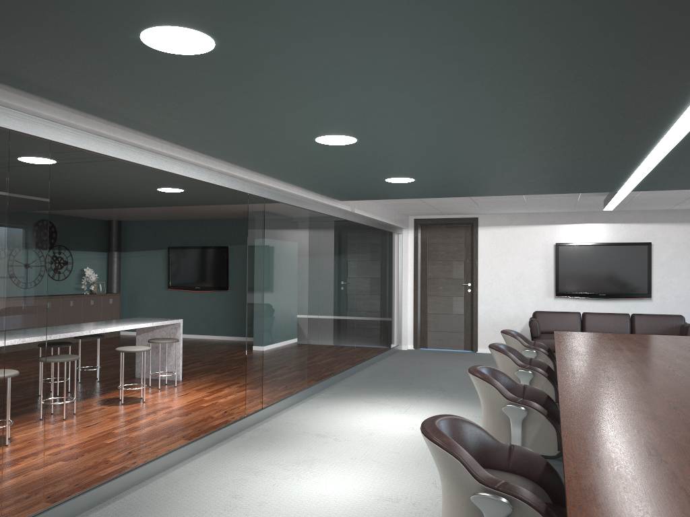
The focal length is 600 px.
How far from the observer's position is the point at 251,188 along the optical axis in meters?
4.81

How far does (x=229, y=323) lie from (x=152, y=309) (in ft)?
5.51

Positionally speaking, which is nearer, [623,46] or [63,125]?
[623,46]

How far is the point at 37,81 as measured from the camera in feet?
8.12

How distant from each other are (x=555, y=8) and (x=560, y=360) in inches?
100

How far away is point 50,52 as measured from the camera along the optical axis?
7.06 ft

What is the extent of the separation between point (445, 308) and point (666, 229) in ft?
11.2

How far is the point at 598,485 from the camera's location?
1542 millimetres

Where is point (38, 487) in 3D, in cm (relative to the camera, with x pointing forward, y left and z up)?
(284, 146, -109)

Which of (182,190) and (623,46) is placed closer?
(623,46)

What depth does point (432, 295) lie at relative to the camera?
32.0 ft

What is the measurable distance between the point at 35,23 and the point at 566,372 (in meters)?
2.96

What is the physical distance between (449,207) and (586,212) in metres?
2.21

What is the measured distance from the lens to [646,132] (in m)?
3.29

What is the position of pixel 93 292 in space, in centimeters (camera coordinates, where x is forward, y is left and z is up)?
(1108, 466, -63)

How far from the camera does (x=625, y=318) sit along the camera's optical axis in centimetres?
807

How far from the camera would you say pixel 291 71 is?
7.65 ft

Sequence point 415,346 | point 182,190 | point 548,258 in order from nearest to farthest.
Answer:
point 182,190
point 548,258
point 415,346

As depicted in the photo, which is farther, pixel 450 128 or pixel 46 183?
pixel 450 128

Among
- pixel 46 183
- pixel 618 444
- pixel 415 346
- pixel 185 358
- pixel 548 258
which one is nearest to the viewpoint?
pixel 618 444

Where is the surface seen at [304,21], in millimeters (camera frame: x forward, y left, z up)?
(1867, 125, 740)

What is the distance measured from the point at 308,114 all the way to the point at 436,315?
7.16 meters

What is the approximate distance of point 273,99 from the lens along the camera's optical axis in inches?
107
